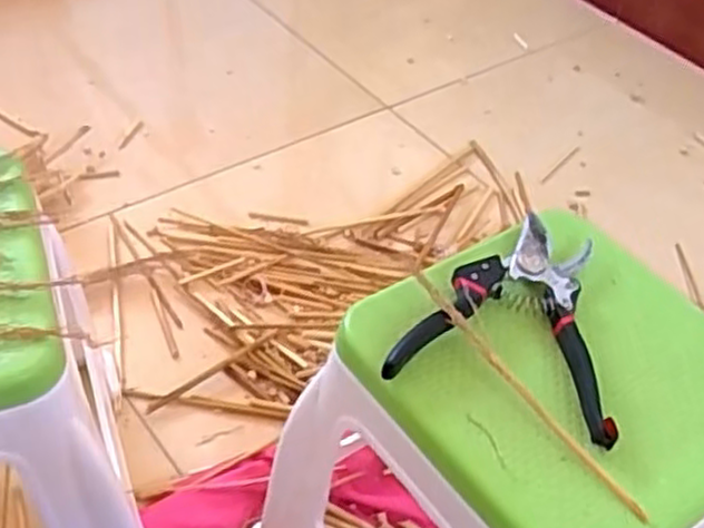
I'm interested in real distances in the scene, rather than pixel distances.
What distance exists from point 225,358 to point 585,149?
26.05 inches

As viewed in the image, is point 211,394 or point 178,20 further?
point 178,20

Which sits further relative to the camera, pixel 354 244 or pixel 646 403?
pixel 354 244

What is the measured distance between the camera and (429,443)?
1.652 ft

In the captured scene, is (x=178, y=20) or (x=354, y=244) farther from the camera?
(x=178, y=20)

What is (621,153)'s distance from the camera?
1.256 metres

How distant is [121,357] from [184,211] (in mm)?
255

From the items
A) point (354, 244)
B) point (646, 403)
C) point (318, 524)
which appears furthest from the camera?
point (354, 244)

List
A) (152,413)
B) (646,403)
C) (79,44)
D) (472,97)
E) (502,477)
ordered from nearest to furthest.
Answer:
1. (502,477)
2. (646,403)
3. (152,413)
4. (472,97)
5. (79,44)

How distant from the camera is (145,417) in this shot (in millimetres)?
873

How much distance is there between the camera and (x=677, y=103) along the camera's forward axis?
1.361 m

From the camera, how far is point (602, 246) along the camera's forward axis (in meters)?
0.617

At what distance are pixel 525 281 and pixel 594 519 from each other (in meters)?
0.173

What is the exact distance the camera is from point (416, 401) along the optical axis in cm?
51.2

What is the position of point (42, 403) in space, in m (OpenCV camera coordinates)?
(-0.193, 0.087, 0.522)

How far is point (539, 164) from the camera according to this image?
123.1 cm

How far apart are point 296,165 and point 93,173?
0.917 feet

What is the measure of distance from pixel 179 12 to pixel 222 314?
768 millimetres

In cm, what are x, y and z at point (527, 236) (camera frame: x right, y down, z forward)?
(12.7, -2.0, 60.0)

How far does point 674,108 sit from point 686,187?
19.6 centimetres

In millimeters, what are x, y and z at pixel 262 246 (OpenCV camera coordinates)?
(-113, -22, 1055)

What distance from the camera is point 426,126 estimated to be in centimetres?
125.7

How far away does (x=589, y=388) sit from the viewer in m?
0.515
